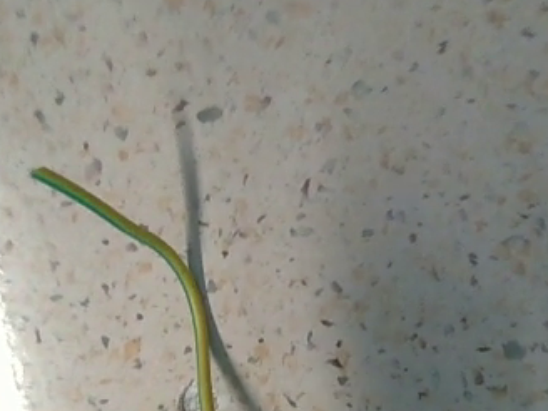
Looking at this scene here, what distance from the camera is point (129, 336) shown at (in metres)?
0.150

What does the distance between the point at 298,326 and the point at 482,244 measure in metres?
0.045

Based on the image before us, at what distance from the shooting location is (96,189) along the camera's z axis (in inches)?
5.97

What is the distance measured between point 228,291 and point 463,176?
58 millimetres

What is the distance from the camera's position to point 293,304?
0.476ft

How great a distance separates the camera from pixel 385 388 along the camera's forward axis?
14.2 centimetres

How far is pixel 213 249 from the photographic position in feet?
0.485

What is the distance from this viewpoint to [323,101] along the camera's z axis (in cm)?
14.5

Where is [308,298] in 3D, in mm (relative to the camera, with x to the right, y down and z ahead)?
(8, 21, 145)

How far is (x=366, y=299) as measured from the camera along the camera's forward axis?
0.143 metres

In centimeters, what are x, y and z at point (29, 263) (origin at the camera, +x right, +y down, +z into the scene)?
(-5.4, 1.3, 15.3)

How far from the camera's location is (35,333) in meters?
0.153

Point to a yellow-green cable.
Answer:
[199,318]

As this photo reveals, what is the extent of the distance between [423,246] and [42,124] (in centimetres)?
8.8
